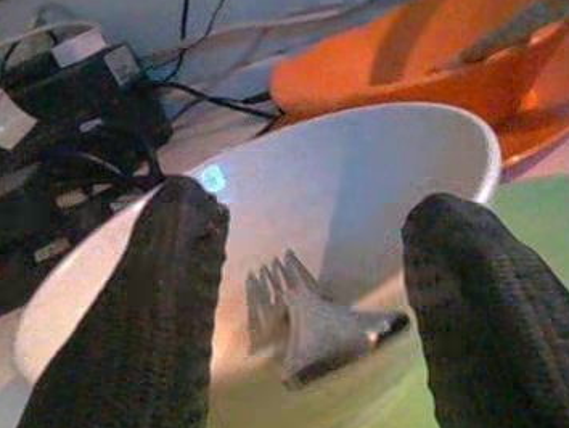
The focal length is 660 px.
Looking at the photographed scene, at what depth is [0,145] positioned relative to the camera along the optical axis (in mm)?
556

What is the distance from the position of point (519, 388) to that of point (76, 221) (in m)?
0.412

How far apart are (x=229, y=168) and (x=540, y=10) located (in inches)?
5.24

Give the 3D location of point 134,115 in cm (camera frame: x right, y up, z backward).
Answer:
(-14.2, 9.3, -59.3)

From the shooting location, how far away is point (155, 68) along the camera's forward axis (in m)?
0.639

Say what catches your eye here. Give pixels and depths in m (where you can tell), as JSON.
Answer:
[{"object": "white bowl", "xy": [384, 153], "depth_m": 0.233}, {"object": "metal fork", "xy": [304, 324]}]

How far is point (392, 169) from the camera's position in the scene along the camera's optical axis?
0.756ft

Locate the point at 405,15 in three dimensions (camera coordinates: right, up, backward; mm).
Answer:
(82, 136, -435)

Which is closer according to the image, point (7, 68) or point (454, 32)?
point (454, 32)

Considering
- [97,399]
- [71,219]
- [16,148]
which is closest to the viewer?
[97,399]

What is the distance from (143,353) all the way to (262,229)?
19.3cm

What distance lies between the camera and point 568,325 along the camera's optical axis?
0.067 m

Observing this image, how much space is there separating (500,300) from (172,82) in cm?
56.6

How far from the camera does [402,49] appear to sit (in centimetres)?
42.9

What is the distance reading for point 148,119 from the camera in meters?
0.606

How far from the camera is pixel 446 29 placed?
0.421 metres

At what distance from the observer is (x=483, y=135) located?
187 mm
